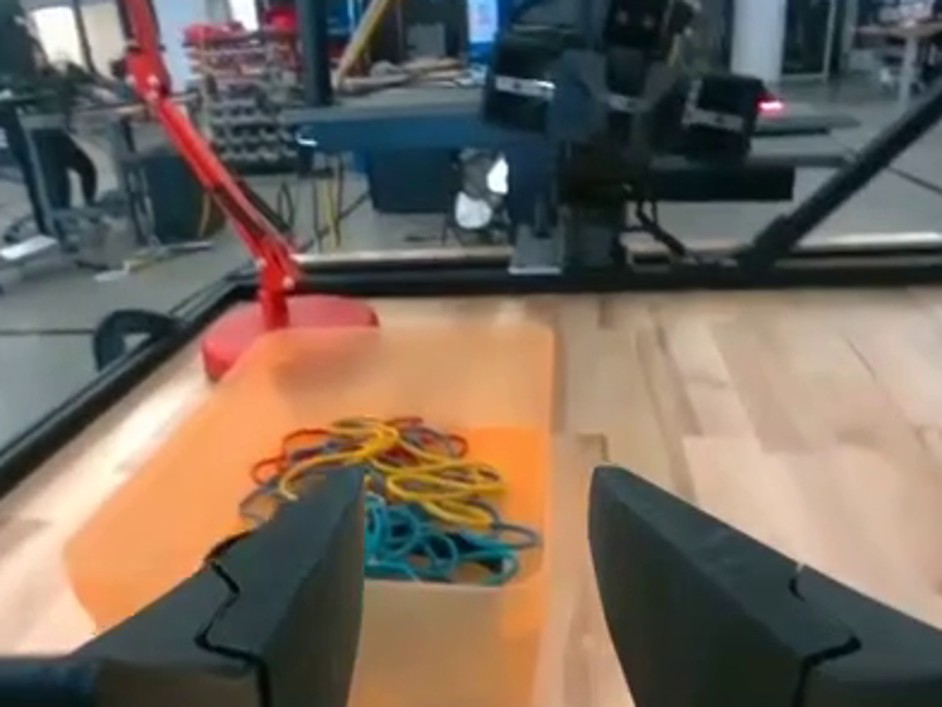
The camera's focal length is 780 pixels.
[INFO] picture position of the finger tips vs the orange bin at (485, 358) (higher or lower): lower
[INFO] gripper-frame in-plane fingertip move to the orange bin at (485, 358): right 3.2 centimetres, down 9.3 centimetres
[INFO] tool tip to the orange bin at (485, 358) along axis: 32.3 centimetres
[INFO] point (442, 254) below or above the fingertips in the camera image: above
